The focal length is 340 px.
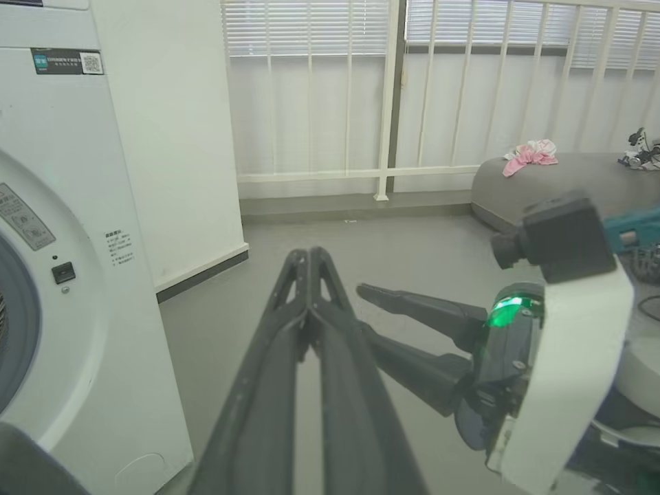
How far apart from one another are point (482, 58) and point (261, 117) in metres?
1.169

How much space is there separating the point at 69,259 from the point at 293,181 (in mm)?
1607

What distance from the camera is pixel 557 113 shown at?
181.4 cm

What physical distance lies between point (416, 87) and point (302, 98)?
1.965ft

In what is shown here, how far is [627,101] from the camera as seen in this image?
1.782 metres

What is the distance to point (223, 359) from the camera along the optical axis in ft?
2.947

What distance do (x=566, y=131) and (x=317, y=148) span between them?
1378mm

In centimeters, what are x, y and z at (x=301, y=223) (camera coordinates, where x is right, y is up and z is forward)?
(-14.7, 12.1, 172.2)

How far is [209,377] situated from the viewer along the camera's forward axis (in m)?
0.847

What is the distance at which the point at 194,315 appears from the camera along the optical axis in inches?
41.91

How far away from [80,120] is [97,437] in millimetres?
430

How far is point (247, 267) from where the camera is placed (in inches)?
52.14

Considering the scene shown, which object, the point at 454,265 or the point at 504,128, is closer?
the point at 454,265

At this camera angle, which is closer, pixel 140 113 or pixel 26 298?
pixel 26 298

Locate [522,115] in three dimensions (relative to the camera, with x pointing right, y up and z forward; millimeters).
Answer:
(1046, 719, 1824)

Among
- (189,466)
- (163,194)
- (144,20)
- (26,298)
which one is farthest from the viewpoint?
(163,194)

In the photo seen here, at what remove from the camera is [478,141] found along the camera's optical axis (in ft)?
6.208

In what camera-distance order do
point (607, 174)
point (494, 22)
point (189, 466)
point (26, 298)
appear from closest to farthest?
1. point (26, 298)
2. point (189, 466)
3. point (607, 174)
4. point (494, 22)

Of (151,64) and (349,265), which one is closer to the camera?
(151,64)

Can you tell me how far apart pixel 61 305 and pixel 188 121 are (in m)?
0.772

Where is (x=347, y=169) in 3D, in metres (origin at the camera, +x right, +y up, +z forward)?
(0.100, 0.449, 1.936)

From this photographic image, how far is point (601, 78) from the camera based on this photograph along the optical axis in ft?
5.668

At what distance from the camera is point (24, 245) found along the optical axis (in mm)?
344
